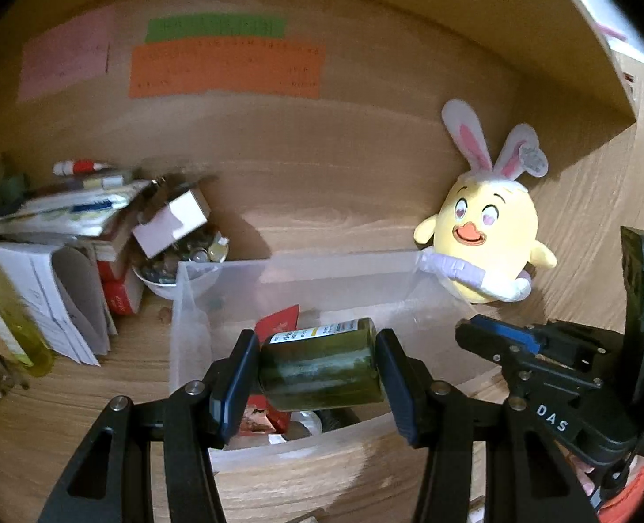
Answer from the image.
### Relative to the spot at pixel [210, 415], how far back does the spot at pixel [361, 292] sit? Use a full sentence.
The front-to-back separation from the spot at pixel [210, 415] back to the spot at pixel [361, 292] is 24 centimeters.

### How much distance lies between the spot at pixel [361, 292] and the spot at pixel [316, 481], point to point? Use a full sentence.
The 3D distance between the spot at pixel [361, 292] and the spot at pixel [316, 481] comes to 20 centimeters.

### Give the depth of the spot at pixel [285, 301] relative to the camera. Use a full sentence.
The camera is separated from the spot at pixel [285, 301] by 28 centimeters.

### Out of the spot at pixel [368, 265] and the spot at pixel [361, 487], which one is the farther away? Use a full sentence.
Ranking the spot at pixel [368, 265] and the spot at pixel [361, 487] by depth, the farther comes out as the spot at pixel [368, 265].

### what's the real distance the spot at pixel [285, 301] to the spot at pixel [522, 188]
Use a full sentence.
The spot at pixel [285, 301] and the spot at pixel [522, 188] sit about 33 centimeters from each other.

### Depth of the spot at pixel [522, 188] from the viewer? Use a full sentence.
In camera coordinates, the spot at pixel [522, 188] has a depth of 28 centimeters.

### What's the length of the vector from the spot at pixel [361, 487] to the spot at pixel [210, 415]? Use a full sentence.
The real-world distance between the spot at pixel [361, 487] and the spot at pixel [210, 415] is approximately 17 centimeters.

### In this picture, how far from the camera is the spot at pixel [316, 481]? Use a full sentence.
The spot at pixel [316, 481] has a depth from the camera of 16 centimeters.

